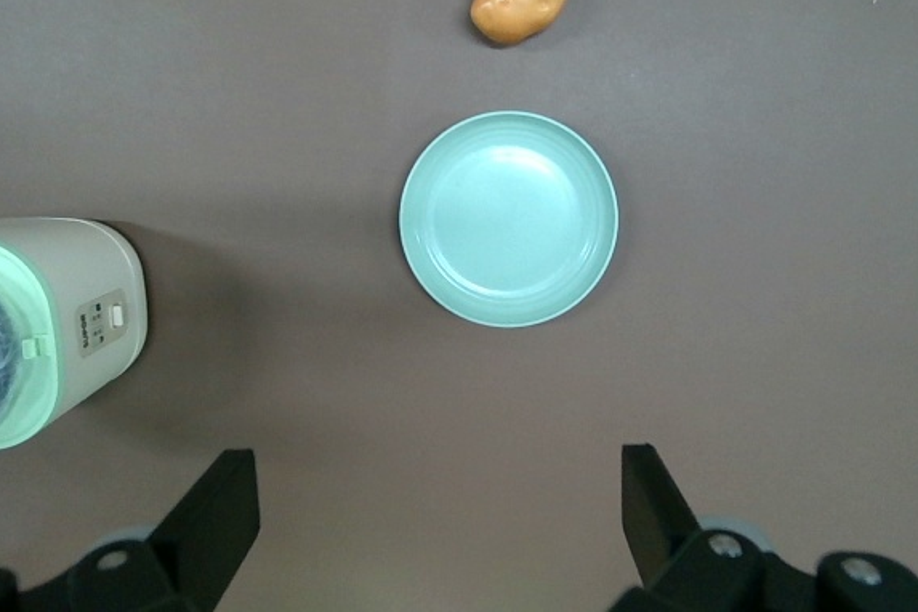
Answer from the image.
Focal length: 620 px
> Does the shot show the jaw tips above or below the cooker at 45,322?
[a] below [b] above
[a] below
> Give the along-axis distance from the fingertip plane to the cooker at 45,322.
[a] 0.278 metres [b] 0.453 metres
[a] 0.278 metres
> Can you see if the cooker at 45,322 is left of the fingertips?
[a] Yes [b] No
[a] Yes
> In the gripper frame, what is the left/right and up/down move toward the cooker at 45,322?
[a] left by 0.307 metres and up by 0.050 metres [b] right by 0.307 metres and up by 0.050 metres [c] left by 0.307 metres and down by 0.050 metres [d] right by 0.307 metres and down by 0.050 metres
[c] left by 0.307 metres and down by 0.050 metres
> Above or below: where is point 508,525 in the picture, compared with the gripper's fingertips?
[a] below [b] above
[a] below
